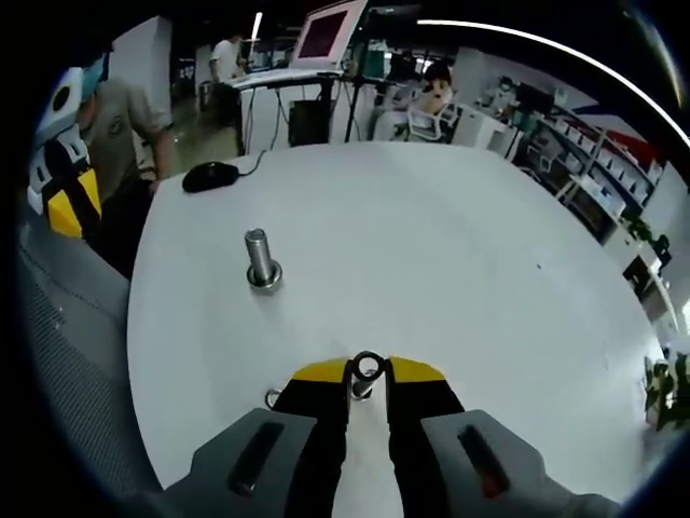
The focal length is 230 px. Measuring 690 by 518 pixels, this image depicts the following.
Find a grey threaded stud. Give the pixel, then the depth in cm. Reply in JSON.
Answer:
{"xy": [260, 259], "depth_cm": 18.7}

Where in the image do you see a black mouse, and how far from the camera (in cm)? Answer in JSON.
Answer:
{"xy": [210, 173], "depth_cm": 31.2}

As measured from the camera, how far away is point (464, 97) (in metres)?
3.963

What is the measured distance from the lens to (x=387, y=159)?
1.594ft

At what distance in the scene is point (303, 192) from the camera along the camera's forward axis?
0.344 m

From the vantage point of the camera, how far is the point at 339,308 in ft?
0.718

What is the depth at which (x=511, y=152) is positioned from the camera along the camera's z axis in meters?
2.880

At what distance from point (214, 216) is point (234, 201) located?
43 millimetres

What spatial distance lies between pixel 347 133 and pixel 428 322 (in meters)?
1.873

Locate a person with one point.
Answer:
(119, 119)

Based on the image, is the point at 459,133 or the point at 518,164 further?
the point at 518,164

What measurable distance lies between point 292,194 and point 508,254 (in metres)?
0.365

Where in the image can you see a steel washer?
(368, 365)

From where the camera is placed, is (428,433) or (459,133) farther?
(459,133)

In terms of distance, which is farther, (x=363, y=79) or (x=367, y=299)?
(x=363, y=79)

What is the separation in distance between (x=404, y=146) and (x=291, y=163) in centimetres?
33.4

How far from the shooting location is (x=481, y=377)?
0.184 m

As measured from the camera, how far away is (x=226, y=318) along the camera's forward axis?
0.614ft

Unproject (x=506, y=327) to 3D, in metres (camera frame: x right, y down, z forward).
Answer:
(0.176, 0.085, 0.228)

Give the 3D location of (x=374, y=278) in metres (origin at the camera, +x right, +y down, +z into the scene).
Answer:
(0.015, 0.024, 0.250)

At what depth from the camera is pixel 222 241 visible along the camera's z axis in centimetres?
25.1
